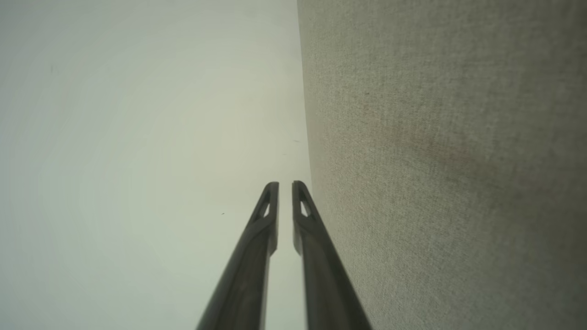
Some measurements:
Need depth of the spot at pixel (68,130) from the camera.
About 487 mm
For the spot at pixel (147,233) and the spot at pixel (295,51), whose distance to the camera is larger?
The spot at pixel (147,233)
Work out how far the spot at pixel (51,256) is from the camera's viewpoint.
About 553 mm
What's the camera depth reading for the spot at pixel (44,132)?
About 459 mm
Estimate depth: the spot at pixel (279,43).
About 485 mm
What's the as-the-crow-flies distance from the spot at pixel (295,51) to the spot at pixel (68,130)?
About 537 mm
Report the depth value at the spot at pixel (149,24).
About 434 mm
